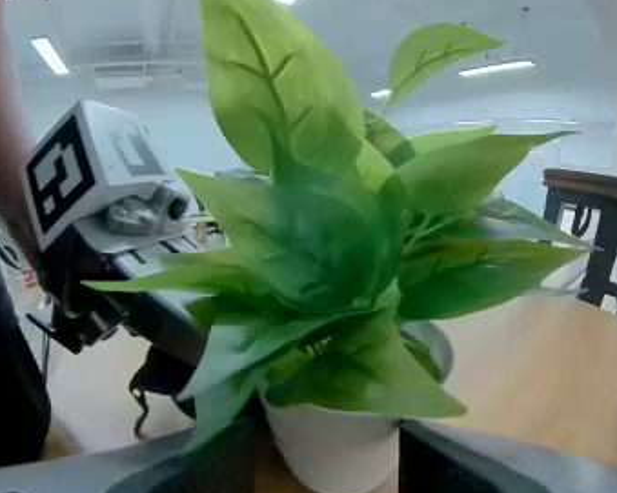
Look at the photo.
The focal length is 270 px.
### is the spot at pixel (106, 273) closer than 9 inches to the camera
Yes

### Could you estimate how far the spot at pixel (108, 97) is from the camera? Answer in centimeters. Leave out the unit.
377.7

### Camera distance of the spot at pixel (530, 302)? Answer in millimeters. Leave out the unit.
424

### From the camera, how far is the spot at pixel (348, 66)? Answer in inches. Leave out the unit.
183.4

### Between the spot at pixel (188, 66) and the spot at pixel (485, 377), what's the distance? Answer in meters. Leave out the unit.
5.157

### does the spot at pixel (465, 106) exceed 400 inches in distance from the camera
No

